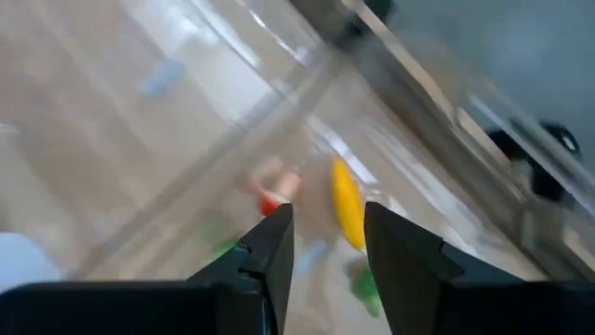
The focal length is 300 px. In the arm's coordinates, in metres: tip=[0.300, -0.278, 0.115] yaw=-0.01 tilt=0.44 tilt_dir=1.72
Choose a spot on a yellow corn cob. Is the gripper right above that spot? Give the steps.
Yellow corn cob: pixel (346, 194)
Going straight down, the gripper lands at: (323, 204)
Offset right in the image ≈ 0.016 m
Offset up in the image ≈ 0.007 m
Image right, in the arm's axes = (cos(yaw), sin(yaw)) = (cos(-0.01), sin(-0.01)) = (1.000, -0.010)
Image up, in the arm's axes = (-sin(yaw), cos(yaw)) = (0.010, 1.000)
Move = offset right × image right + offset up × image up = 0.016 × (1.000, -0.010) + 0.007 × (0.010, 1.000) = (0.016, 0.007) m
New position = tip + move = (0.300, -0.278) + (0.016, 0.007) = (0.316, -0.271) m
Distance to move = √(0.016² + 0.007²) = 0.017 m
Lined up (within 0.02 m)? 0.017 < 0.02, so yes
